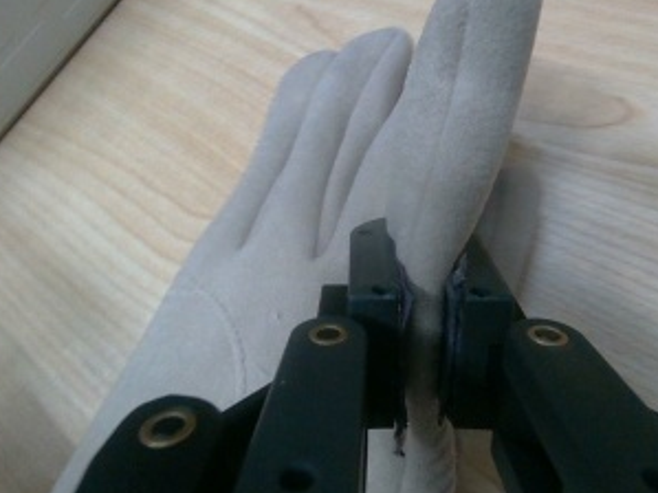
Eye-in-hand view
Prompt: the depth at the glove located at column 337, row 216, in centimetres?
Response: 15 cm, roughly.

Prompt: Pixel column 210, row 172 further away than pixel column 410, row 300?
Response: yep

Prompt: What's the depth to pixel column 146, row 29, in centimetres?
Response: Maybe 24 cm.

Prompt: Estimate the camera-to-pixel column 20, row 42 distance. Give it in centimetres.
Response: Estimated at 23 cm.

